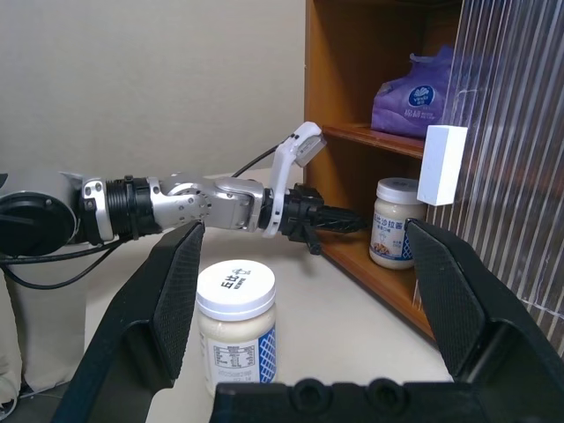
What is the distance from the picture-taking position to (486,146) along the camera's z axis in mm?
238

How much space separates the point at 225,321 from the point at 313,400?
0.18 meters

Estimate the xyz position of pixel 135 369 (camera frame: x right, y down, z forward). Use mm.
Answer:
(-28, 31, 68)

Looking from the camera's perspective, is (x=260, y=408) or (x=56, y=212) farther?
(x=56, y=212)

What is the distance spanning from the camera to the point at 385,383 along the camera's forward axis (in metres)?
0.06

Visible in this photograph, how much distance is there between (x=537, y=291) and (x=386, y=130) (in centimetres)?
20.9

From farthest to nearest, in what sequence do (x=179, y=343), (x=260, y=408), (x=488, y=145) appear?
(x=488, y=145)
(x=179, y=343)
(x=260, y=408)

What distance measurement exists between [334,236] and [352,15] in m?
0.26

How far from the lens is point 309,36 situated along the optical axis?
0.38 meters

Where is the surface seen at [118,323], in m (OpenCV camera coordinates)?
(-0.030, 0.021, 0.065)

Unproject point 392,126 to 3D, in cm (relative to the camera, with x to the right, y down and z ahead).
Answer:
(12.1, -8.8, 36.3)

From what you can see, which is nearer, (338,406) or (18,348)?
(338,406)

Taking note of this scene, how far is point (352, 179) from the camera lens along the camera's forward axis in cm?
45.5

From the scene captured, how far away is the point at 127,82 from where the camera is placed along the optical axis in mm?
880

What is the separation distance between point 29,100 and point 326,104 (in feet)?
2.57

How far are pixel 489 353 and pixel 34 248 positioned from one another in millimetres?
330

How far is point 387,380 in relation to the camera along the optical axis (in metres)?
0.06

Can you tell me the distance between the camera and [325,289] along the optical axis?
1.282 ft

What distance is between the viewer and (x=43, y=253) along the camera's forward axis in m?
0.29

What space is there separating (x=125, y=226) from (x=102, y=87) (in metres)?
0.69

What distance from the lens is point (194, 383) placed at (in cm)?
27.9

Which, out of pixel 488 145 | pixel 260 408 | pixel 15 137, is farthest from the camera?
pixel 15 137

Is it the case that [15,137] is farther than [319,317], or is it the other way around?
[15,137]
